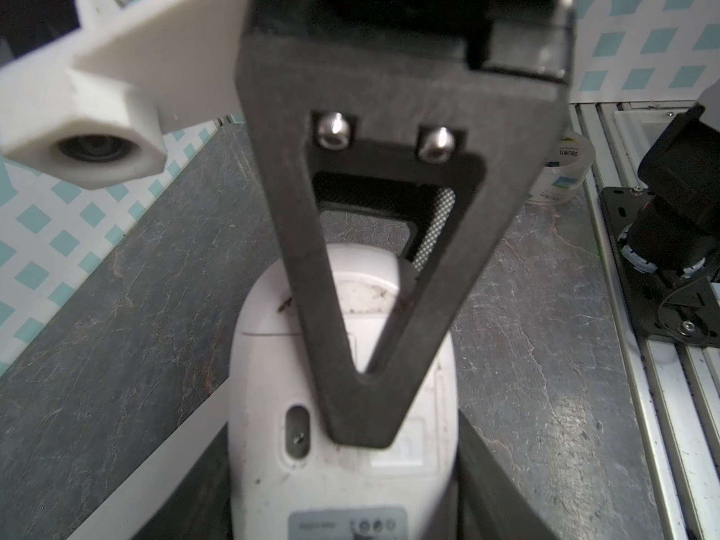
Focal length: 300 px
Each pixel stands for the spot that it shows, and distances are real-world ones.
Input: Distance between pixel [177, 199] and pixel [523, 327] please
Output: 0.587 metres
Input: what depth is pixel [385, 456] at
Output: 0.070 metres
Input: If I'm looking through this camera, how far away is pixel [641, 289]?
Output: 0.333 metres
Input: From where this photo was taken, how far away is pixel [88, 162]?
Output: 0.063 metres
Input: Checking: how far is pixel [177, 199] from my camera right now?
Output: 0.546 metres
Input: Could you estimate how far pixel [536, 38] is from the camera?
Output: 0.053 metres
